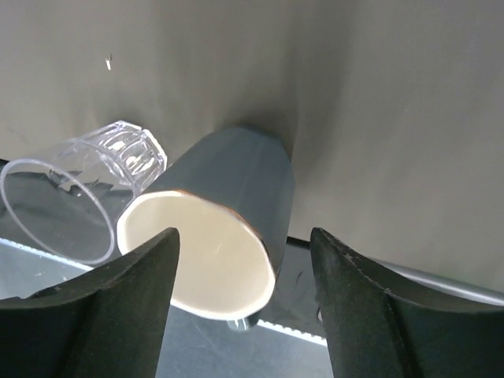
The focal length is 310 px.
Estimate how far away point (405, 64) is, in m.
0.181
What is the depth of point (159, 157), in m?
0.258
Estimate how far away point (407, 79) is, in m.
0.184
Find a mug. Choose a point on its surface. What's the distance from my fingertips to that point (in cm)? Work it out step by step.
Where the fingertips would meet: at (244, 233), depth ≈ 14.9 cm
Mug: at (226, 194), depth ≈ 13.4 cm
Forward = object depth - fingertip depth = 13.4 - 14.9 = -1.5 cm
Right of the fingertips ≈ -0.7 cm
Down from the fingertips ≈ -1.9 cm
Distance = √(forward² + right² + down²) = √((-1.5)² + (-0.7)² + (-1.9)²) = 2.5 cm
